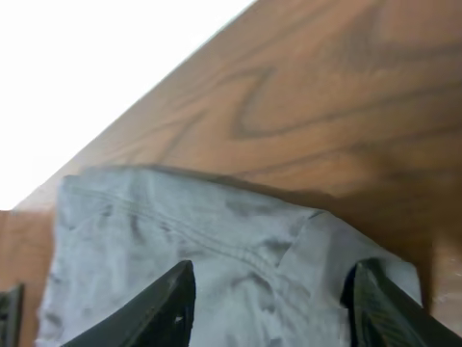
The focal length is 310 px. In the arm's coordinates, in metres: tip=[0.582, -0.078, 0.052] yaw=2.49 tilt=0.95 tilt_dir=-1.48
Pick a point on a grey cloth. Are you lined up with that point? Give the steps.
Grey cloth: at (144, 218)
Going straight down, the gripper lands at: (366, 273)
Offset right in the image ≈ -0.213 m
Offset up in the image ≈ 0.031 m
Image right, in the arm's axes = (cos(yaw), sin(yaw)) = (cos(2.49), sin(2.49)) = (-0.795, 0.606)
Image up, in the arm's axes = (-sin(yaw), cos(yaw)) = (-0.606, -0.795)
Move = offset right × image right + offset up × image up = -0.213 × (-0.795, 0.606) + 0.031 × (-0.606, -0.795) = (0.151, -0.154) m
Goal = tip + move = (0.582, -0.078) + (0.151, -0.154) = (0.733, -0.232) m
Distance to move = √(0.151² + (-0.154)²) = 0.216 m
Lined up (within 0.02 m)? 0.216 ≥ 0.02, so no
